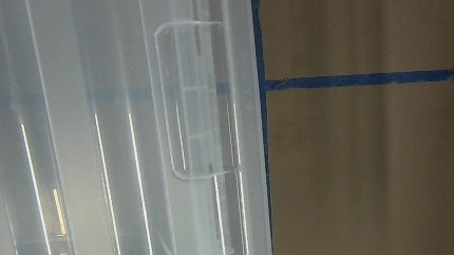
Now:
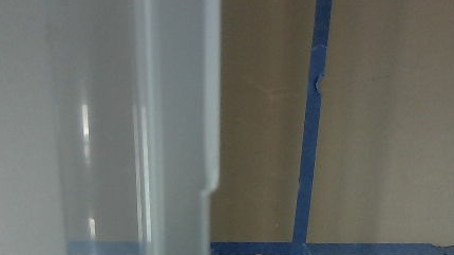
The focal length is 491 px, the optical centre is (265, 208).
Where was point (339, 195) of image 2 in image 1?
out of view
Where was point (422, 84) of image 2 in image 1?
out of view
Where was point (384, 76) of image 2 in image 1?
out of view
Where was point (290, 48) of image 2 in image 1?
out of view
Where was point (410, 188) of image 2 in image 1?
out of view
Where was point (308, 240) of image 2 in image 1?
out of view
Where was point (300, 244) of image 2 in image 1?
out of view
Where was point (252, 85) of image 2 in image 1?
out of view
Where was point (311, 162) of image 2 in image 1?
out of view
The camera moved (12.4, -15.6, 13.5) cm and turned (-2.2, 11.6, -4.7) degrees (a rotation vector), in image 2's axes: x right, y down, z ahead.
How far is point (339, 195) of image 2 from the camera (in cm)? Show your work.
Match in image 1: out of view, so can't triangulate
Depth by eye ~ 33.9 cm
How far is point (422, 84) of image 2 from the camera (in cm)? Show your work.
Match in image 1: out of view, so can't triangulate
Depth by eye ~ 32.5 cm
